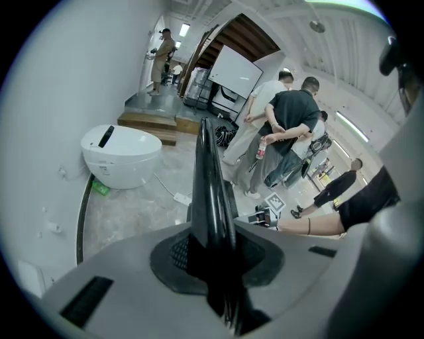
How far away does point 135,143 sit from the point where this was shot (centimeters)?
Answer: 68.8 centimetres.
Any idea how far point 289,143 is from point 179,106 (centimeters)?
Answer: 260.2 centimetres.
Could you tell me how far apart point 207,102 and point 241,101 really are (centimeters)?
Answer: 106.5 centimetres.
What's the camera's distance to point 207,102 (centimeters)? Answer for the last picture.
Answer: 267.3 centimetres.
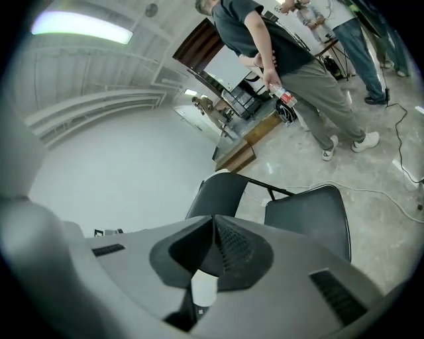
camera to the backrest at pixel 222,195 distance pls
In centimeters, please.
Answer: 44.1 centimetres.
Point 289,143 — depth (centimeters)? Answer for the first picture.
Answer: 81.6 centimetres.
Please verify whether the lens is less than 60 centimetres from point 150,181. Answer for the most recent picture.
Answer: No.
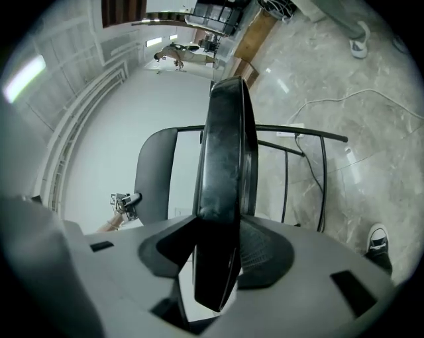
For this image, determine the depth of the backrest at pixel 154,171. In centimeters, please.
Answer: 38.4 centimetres.
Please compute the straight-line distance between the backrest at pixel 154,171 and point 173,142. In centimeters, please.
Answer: 14.8 centimetres.
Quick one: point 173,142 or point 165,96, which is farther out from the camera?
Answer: Point 165,96.
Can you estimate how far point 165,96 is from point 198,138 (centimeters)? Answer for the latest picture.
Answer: 127.0 centimetres.
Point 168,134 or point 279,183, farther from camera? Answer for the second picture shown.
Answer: Point 168,134.
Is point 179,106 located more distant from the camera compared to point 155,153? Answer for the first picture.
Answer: Yes.
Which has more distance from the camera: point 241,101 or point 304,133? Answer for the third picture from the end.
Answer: Point 241,101.
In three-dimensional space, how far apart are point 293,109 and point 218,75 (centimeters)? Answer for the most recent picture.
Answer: 242.8 centimetres.
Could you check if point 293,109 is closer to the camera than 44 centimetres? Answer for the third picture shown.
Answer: No.
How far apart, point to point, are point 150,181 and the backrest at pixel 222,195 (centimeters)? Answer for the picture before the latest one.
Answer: 128.8 centimetres.
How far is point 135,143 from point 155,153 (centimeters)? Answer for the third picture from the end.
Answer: 18.6 centimetres.
